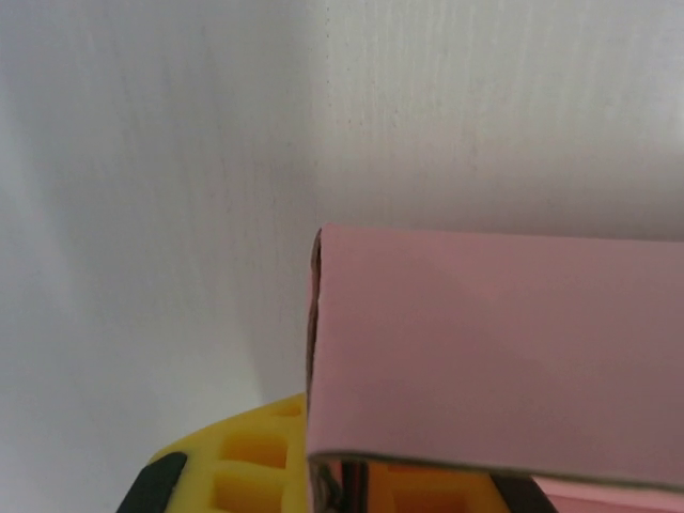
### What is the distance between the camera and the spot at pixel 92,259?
About 13.6 centimetres.

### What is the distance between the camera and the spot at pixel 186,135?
About 10.7 centimetres.

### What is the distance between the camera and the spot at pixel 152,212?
About 12.1 centimetres.

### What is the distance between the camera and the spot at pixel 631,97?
About 8.0 centimetres.

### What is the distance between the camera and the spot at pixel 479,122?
About 8.9 centimetres.

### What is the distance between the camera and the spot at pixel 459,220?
About 10.0 centimetres.

